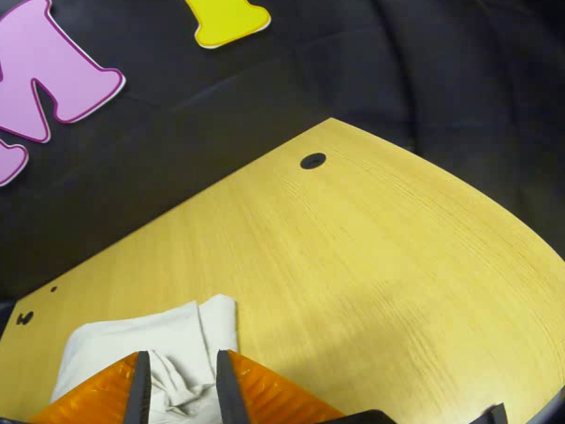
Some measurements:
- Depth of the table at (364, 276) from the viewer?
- Depth: 13.7 inches.
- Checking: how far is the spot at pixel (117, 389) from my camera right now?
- Roughly 3.4 inches.
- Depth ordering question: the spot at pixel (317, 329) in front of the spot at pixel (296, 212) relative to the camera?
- Yes
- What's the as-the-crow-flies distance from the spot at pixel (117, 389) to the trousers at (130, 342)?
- Somewhere around 12.5 inches.
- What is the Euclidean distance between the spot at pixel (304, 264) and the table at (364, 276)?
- Around 3.5 inches.
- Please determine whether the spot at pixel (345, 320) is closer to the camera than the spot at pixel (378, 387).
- No
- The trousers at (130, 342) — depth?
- Approximately 13.4 inches.
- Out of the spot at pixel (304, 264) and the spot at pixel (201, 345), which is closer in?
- The spot at pixel (201, 345) is the nearer one.
